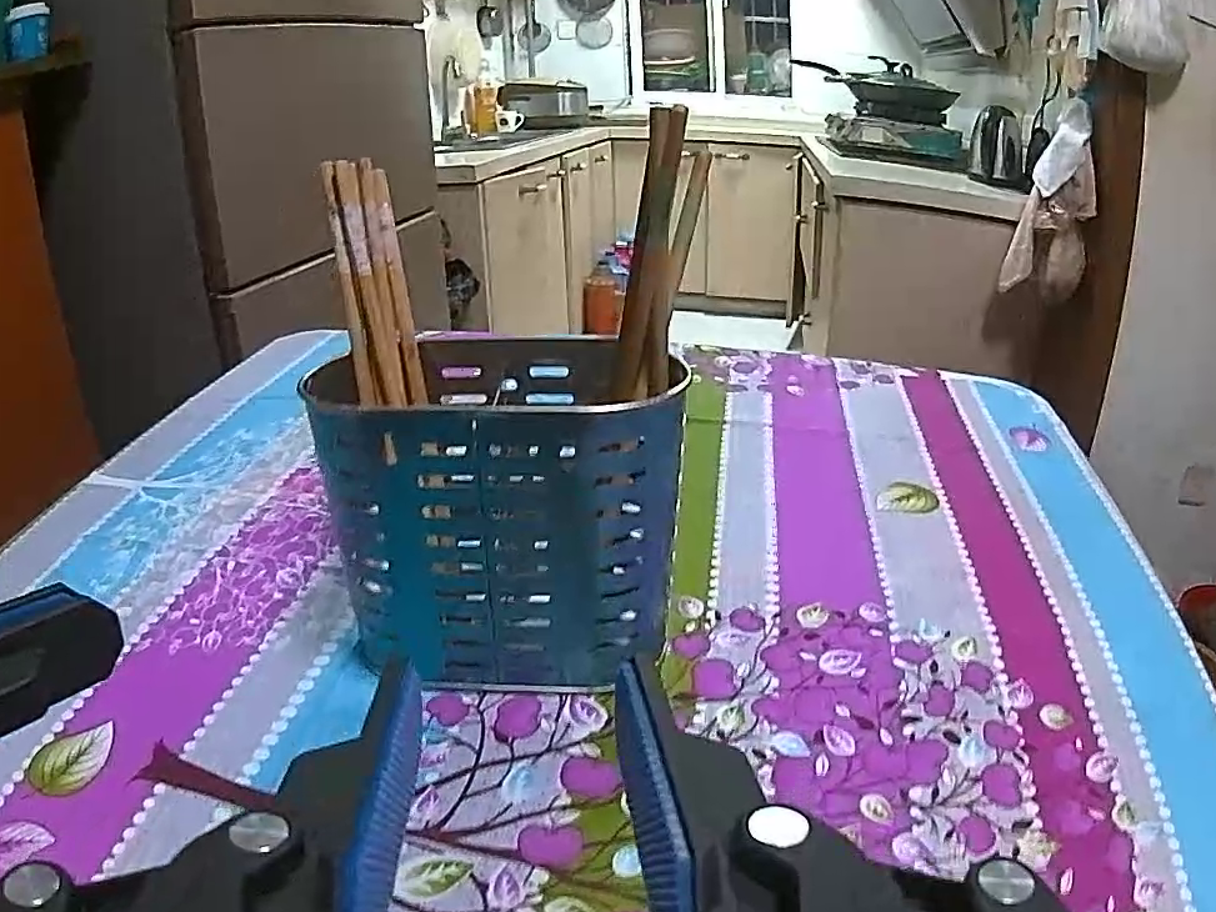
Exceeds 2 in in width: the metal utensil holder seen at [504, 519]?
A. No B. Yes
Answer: B
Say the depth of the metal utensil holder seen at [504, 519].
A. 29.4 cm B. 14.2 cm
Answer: A
